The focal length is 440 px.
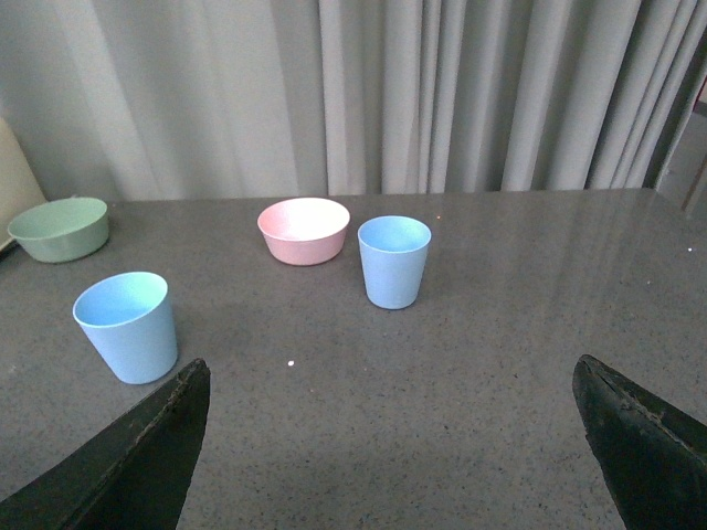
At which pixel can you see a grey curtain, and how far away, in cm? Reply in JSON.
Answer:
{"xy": [442, 87], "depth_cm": 64.7}

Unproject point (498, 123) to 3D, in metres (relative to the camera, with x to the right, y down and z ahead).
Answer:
(0.237, -0.241, 0.716)

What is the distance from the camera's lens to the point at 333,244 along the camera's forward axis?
554 millimetres

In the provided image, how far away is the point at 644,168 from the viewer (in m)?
0.725

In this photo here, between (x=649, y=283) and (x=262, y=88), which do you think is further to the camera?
(x=262, y=88)

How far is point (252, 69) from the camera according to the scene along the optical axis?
0.634 meters

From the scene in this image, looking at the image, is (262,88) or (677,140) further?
(677,140)

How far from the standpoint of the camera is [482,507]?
30.7 cm

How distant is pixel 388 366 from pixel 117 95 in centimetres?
56.4

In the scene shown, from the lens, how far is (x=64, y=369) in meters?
0.420

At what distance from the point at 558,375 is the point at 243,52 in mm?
577

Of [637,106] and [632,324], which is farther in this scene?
[637,106]

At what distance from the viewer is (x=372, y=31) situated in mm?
617

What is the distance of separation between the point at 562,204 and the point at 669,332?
308mm

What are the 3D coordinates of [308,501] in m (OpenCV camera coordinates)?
(-0.032, 0.165, 0.311)

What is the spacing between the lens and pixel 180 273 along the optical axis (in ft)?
1.815

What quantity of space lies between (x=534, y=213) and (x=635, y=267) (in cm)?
17.3

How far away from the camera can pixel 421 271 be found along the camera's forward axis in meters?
0.470
